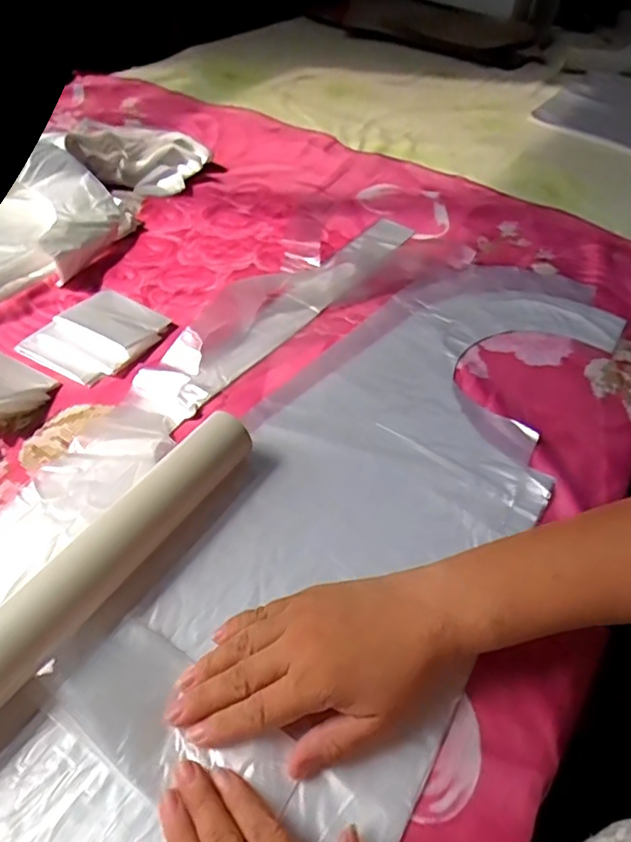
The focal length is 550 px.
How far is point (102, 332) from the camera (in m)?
0.485
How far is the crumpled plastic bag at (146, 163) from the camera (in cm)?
69.2
